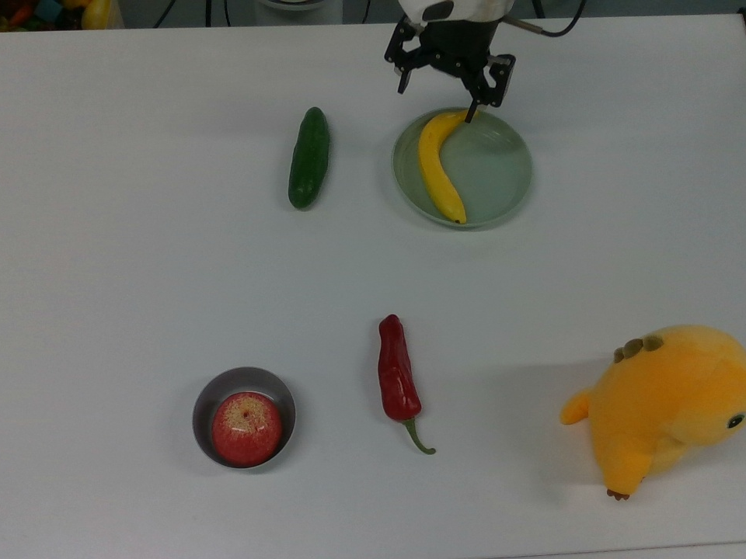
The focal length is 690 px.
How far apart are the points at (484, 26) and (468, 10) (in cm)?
3.9
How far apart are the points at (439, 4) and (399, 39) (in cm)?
13.0
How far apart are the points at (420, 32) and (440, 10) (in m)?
0.106
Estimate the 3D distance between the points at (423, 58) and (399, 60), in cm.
4.1
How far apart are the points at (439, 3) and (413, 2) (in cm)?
2.5
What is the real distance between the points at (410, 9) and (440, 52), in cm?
11.7
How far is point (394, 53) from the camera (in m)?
0.834
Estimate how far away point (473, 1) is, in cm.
69.1
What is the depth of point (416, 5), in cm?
68.5
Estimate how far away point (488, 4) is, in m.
0.698
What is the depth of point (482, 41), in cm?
75.6
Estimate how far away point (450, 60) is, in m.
0.808
